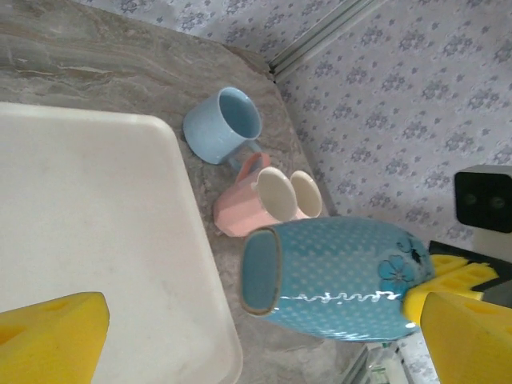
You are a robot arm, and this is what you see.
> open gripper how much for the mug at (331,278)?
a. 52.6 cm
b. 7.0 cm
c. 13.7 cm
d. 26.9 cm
b
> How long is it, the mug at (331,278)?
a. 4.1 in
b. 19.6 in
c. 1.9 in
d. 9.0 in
a
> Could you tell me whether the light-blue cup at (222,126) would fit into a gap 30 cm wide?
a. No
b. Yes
b
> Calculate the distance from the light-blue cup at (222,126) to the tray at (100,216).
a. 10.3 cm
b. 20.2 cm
b
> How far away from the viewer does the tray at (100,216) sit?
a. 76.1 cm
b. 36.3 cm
b
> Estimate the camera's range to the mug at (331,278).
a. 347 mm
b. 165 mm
b
